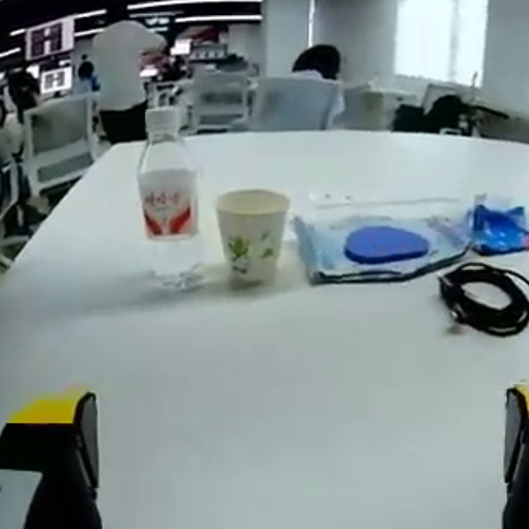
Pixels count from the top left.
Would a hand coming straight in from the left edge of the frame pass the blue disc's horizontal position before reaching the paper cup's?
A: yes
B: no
B

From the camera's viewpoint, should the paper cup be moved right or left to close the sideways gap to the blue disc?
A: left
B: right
B

